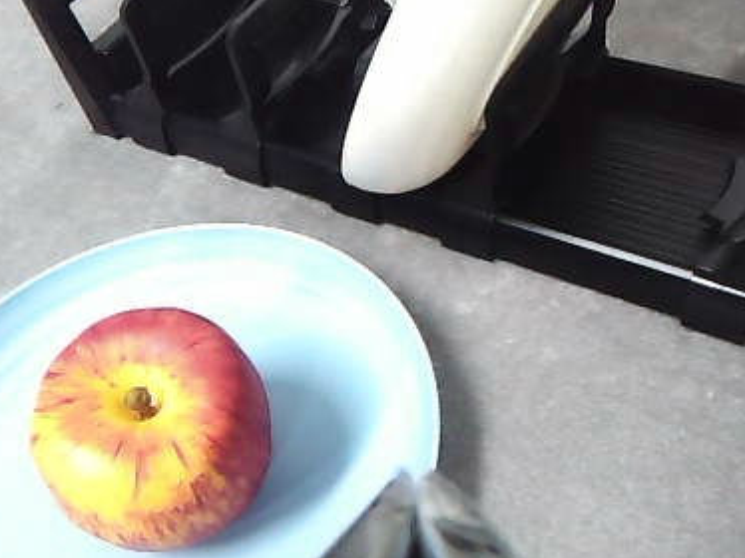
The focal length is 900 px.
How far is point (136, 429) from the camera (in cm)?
25.2
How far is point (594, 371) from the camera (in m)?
0.32
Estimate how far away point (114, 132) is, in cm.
43.7
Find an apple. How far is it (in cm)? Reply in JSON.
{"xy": [150, 443], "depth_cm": 24.9}
